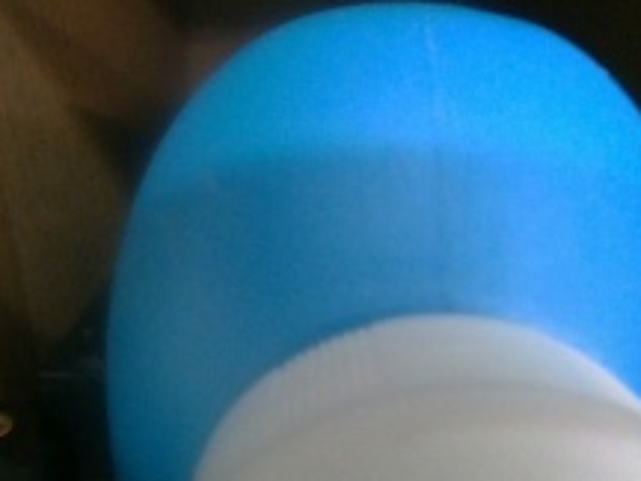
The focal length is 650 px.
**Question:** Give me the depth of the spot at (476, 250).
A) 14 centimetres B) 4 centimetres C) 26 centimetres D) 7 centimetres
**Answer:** D

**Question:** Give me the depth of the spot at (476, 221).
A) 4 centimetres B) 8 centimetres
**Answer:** B

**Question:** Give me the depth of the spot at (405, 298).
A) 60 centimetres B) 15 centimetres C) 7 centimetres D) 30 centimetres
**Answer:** C

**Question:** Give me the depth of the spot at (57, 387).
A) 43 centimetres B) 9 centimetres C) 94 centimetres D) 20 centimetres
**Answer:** B

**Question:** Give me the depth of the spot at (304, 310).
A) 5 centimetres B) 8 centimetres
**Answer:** B

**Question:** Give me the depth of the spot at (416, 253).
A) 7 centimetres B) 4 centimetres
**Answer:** A

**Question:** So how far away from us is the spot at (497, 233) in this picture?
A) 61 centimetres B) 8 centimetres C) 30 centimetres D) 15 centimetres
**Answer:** B

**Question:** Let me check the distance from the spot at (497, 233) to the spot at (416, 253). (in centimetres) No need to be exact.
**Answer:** 1 centimetre.

